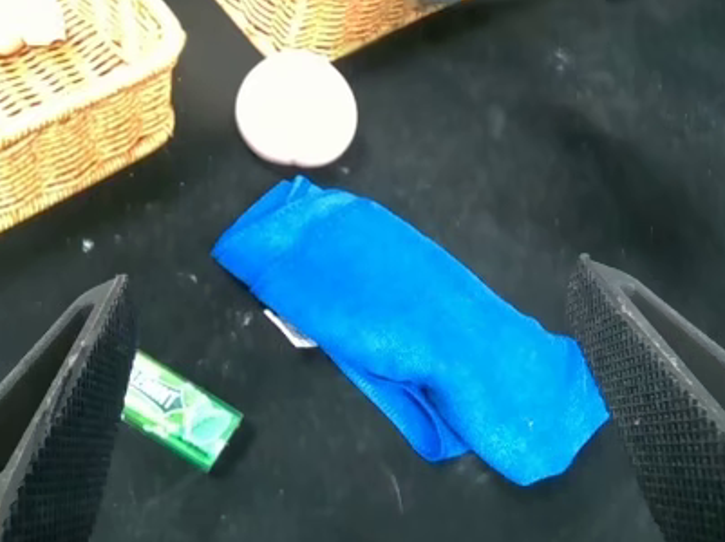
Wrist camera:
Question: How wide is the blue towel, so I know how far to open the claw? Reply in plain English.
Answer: That'd be about 0.080 meters.

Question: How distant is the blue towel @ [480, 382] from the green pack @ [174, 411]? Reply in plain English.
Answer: Estimated: 0.139 meters.

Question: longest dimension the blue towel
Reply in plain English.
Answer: My estimate is 0.197 meters.

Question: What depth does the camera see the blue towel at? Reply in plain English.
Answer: I'd estimate 0.265 meters.

